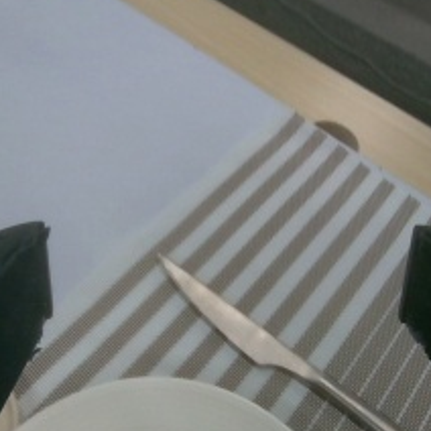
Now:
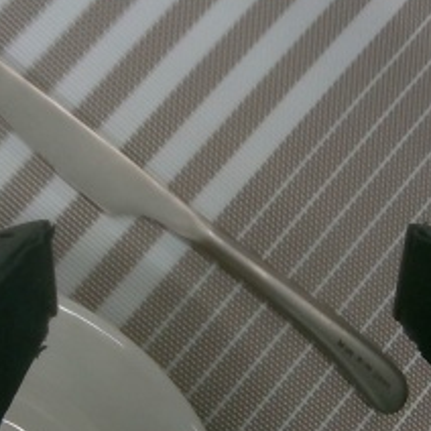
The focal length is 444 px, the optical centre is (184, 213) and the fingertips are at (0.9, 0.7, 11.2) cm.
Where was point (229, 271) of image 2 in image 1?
[336, 406]
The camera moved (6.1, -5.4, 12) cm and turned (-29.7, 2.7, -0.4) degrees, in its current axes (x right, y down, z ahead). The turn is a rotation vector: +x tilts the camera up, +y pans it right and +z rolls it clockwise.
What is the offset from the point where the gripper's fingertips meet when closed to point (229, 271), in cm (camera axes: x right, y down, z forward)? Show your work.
Same point in image 1: (336, 406)
Lens distortion: small
Without the rotation = (336, 406) rotated by (29.7, -2.7, 0.4) degrees = (301, 165)
Disparity in y = 165 - 271 = -106 px
Pixels from centre = 165 - 213 = -48 px
Depth = (focal length * move down - pixels from centre * move ahead) / disparity = (444 * (-5.4) - (-48) * 12) / (-106) = (-2397.6 - (-576)) / (-106) = -1821.6 / (-106) = 17.2 cm
Right of the camera = (x - centre x) * depth / focal length = (229 - 184) * 17.2 / 444 = 1.7 cm
Down from the camera = (y - centre y) * depth / focal length = (271 - 213) * 17.2 / 444 = 2.2 cm
From the fingertips = (right, down, depth) - fingertips = (1.7, 2.2, 17.2) - (0.9, 0.7, 11.2) = (0.8, 1.5, 6.0) cm
Between the fingers? no
